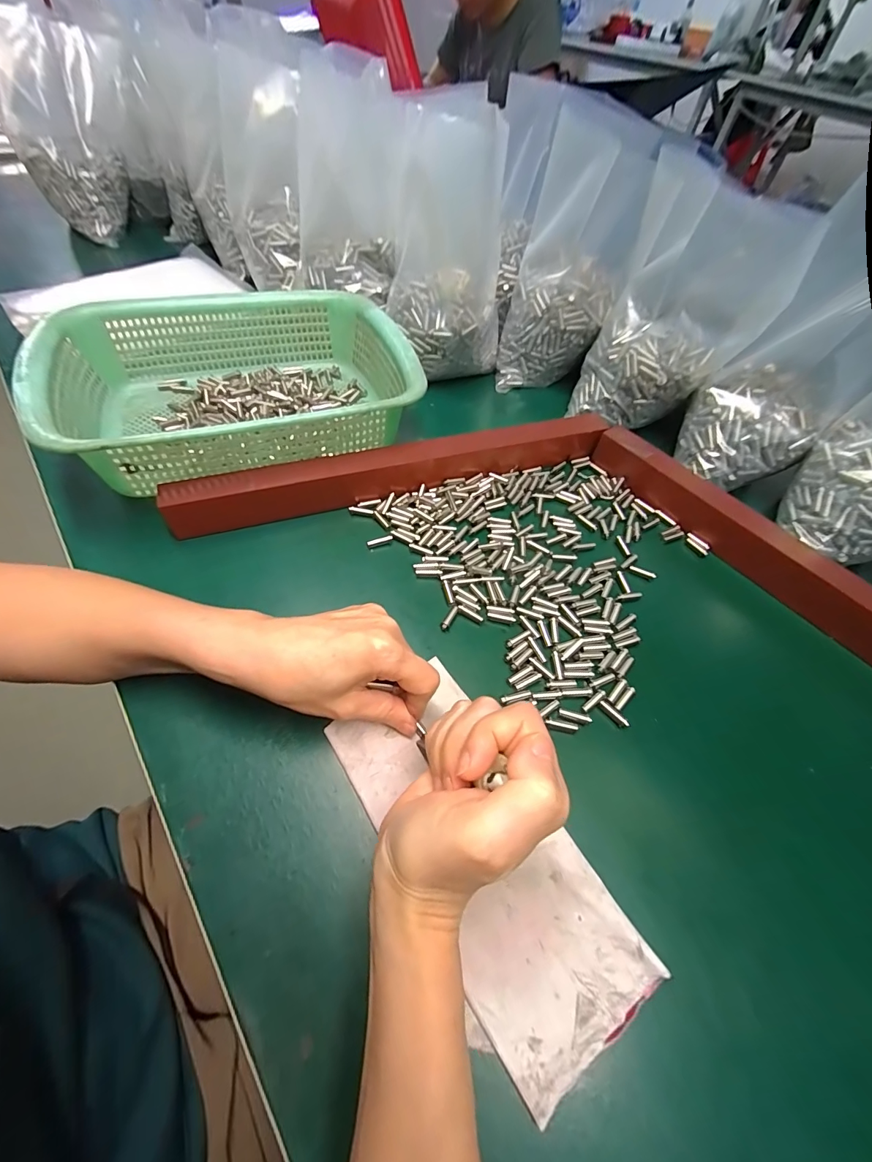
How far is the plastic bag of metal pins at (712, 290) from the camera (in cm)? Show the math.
Edges: (765, 198), (630, 429)
True size ≈ 25.1 cm
Size in pixels = sqrt((765 - 630)^2 + (429 - 198)^2) = 268 px
Focal length ≈ 420 px
Depth = focal length * true size / size in pixels = 420 * 25.1 / 268 = 39.3 cm
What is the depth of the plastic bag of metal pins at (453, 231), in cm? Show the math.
Edges: (455, 86), (442, 380)
True size ≈ 30.1 cm
Size in pixels = sqrt((455 - 442)^2 + (380 - 86)^2) = 294 px
Depth = focal length * true size / size in pixels = 420 * 30.1 / 294 = 43.0 cm
